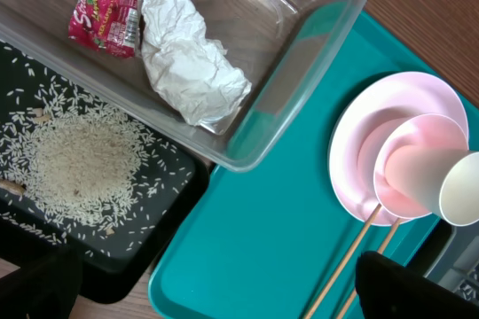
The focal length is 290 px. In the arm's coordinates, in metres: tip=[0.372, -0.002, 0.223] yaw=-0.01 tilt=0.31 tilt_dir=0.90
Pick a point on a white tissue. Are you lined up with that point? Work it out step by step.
White tissue: pixel (204, 87)
Going straight down, the gripper lands at: (179, 147)
Offset right in the picture: about 0.020 m
Offset up in the picture: about 0.062 m
Picture right, in the arm's axes = (cos(yaw), sin(yaw)) = (cos(-0.01), sin(-0.01)) = (1.000, -0.010)
Picture up, in the arm's axes = (-sin(yaw), cos(yaw)) = (0.010, 1.000)
Move = offset right * picture right + offset up * picture up = 0.020 * (1.000, -0.010) + 0.062 * (0.010, 1.000) = (0.021, 0.062) m
Target = tip + move = (0.372, -0.002) + (0.021, 0.062) = (0.393, 0.060) m
Length of the move = sqrt(0.021^2 + 0.062^2) = 0.065 m
Lined up (within 0.02 m)? 0.065 >= 0.02, so no
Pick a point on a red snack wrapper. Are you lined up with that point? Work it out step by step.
Red snack wrapper: pixel (104, 23)
Going straight down, the gripper lands at: (179, 147)
Offset right in the picture: about -0.066 m
Offset up in the picture: about 0.117 m
Picture right, in the arm's axes = (cos(yaw), sin(yaw)) = (cos(-0.01), sin(-0.01)) = (1.000, -0.010)
Picture up, in the arm's axes = (-sin(yaw), cos(yaw)) = (0.010, 1.000)
Move = offset right * picture right + offset up * picture up = -0.066 * (1.000, -0.010) + 0.117 * (0.010, 1.000) = (-0.065, 0.118) m
Target = tip + move = (0.372, -0.002) + (-0.065, 0.118) = (0.307, 0.116) m
Length of the move = sqrt((-0.065)^2 + 0.118^2) = 0.135 m
Lined up (within 0.02 m)? 0.135 >= 0.02, so no
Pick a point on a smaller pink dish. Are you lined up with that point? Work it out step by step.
Smaller pink dish: pixel (428, 129)
Going straight down, the gripper lands at: (179, 147)
Offset right in the picture: about 0.284 m
Offset up in the picture: about 0.020 m
Picture right, in the arm's axes = (cos(yaw), sin(yaw)) = (cos(-0.01), sin(-0.01)) = (1.000, -0.010)
Picture up, in the arm's axes = (-sin(yaw), cos(yaw)) = (0.010, 1.000)
Move = offset right * picture right + offset up * picture up = 0.284 * (1.000, -0.010) + 0.020 * (0.010, 1.000) = (0.284, 0.017) m
Target = tip + move = (0.372, -0.002) + (0.284, 0.017) = (0.656, 0.015) m
Length of the move = sqrt(0.284^2 + 0.017^2) = 0.285 m
Lined up (within 0.02 m)? 0.285 >= 0.02, so no
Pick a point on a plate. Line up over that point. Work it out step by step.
Plate: pixel (407, 94)
Going straight down, the gripper lands at: (179, 147)
Offset right in the picture: about 0.259 m
Offset up in the picture: about 0.060 m
Picture right, in the arm's axes = (cos(yaw), sin(yaw)) = (cos(-0.01), sin(-0.01)) = (1.000, -0.010)
Picture up, in the arm's axes = (-sin(yaw), cos(yaw)) = (0.010, 1.000)
Move = offset right * picture right + offset up * picture up = 0.259 * (1.000, -0.010) + 0.060 * (0.010, 1.000) = (0.260, 0.057) m
Target = tip + move = (0.372, -0.002) + (0.260, 0.057) = (0.632, 0.055) m
Length of the move = sqrt(0.260^2 + 0.057^2) = 0.266 m
Lined up before the move (within 0.02 m)? 0.266 >= 0.02, so no
